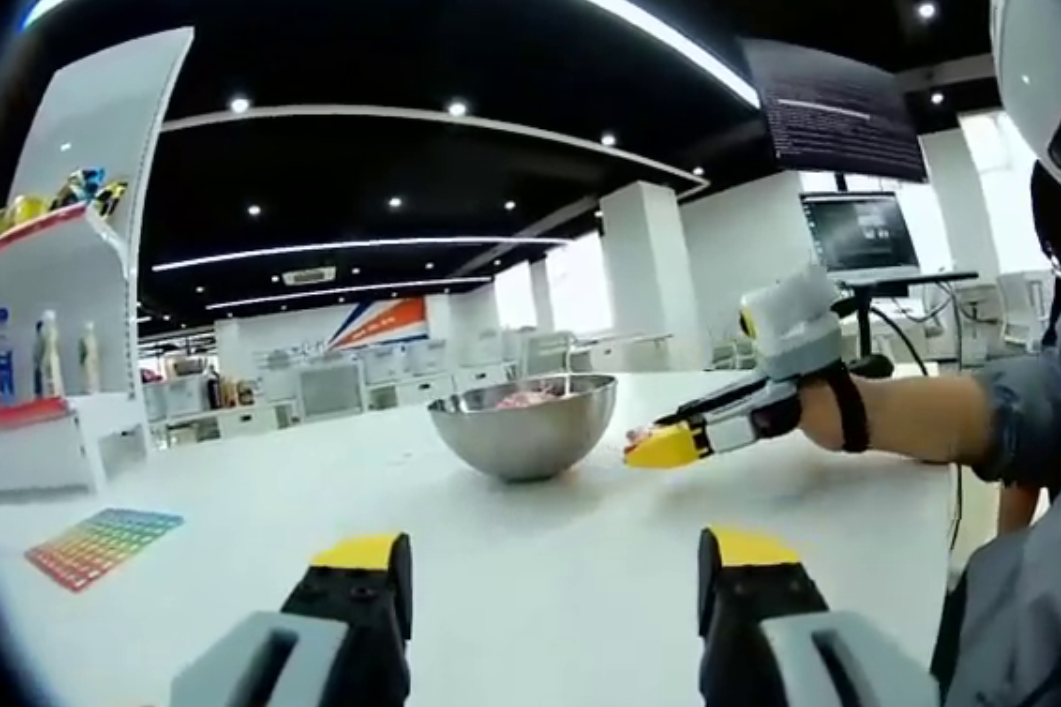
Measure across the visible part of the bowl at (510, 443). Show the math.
Physical size ~ 15.5 cm
Opposite edges: (450, 446), (612, 413)
Apparent size = sqrt((612 - 450)**2 + (446 - 413)**2) = 165 px
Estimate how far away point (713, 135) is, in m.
3.675
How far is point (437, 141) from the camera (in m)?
3.263
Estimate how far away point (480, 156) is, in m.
3.713
